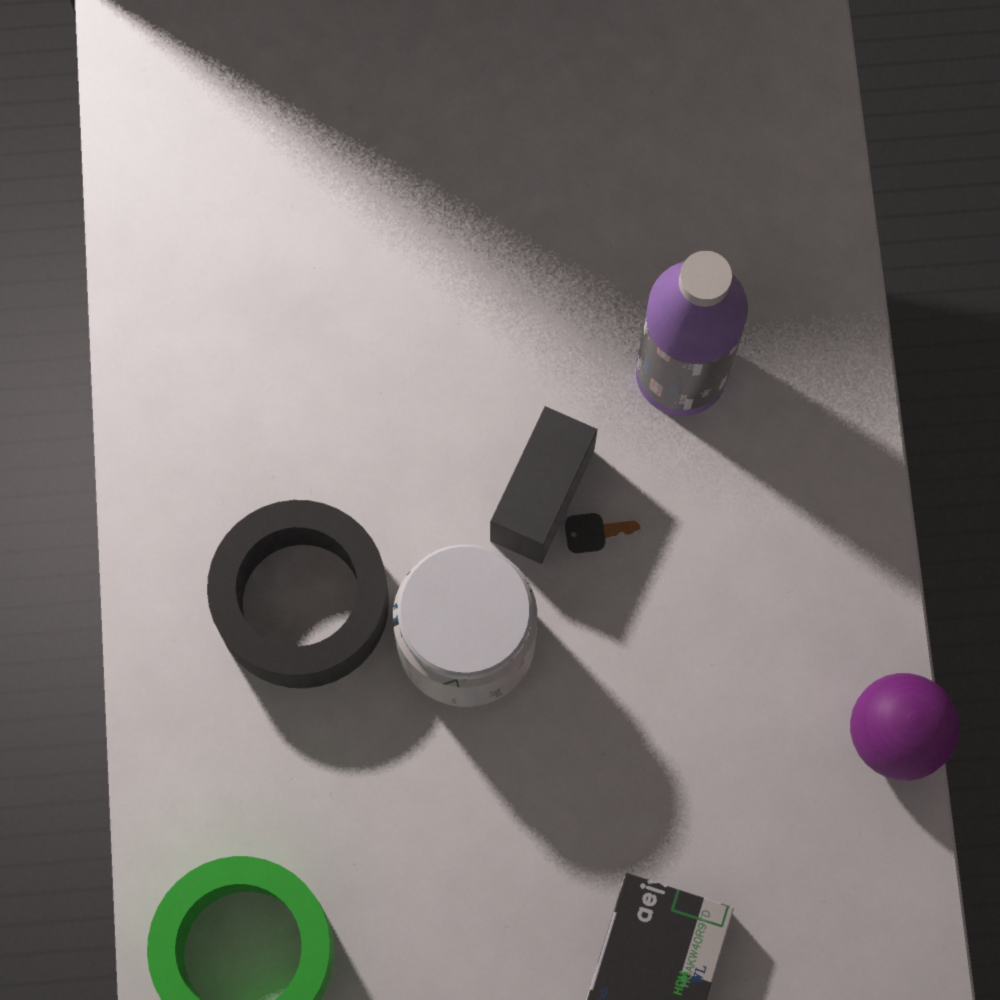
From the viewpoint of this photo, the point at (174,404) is 1.63m away.
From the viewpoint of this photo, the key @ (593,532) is 1.61m away.
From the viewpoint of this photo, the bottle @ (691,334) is 1.49m away.
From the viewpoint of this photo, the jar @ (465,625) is 1.50m away.
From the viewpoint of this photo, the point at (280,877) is 1.51m away.
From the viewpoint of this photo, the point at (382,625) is 1.58m away.
